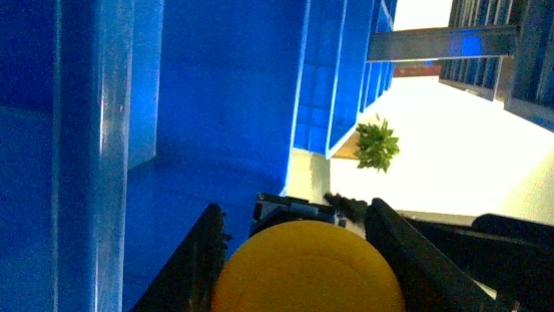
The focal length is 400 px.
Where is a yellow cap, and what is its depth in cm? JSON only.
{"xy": [311, 295], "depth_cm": 7.3}
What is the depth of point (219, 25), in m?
0.44
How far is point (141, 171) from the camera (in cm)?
44.9
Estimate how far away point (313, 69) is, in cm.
63.3
